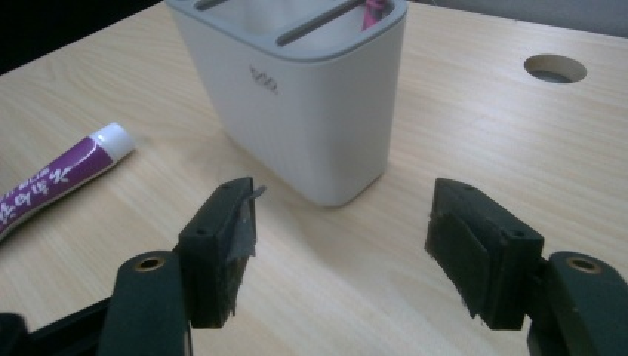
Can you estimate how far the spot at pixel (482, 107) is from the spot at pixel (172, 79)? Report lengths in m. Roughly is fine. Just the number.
0.31
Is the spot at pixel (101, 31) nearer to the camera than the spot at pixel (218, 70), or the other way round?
spot at pixel (218, 70)
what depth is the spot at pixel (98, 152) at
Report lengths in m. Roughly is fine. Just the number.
0.25
